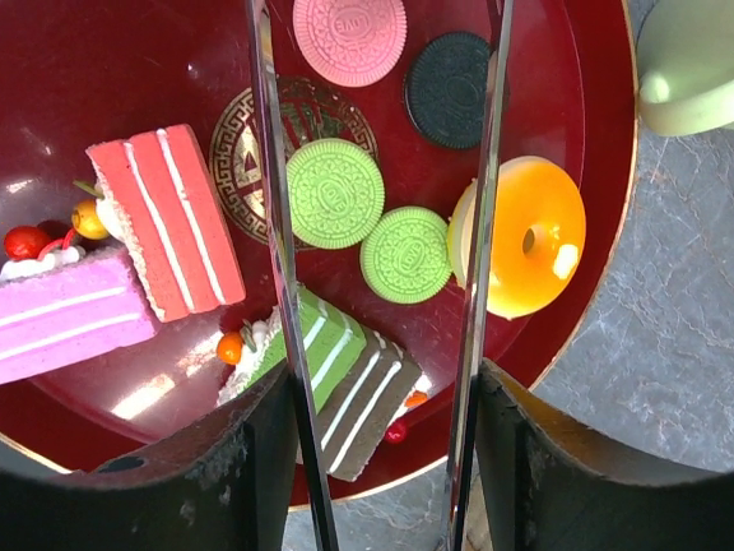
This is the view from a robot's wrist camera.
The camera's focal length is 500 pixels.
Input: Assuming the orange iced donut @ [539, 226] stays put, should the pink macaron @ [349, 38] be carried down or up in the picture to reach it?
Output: Down
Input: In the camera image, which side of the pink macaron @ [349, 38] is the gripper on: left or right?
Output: Right
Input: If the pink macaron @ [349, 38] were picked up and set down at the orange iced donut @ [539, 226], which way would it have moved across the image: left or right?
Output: Right
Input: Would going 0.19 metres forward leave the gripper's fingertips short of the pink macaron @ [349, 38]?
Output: No
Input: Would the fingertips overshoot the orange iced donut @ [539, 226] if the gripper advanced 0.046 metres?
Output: No
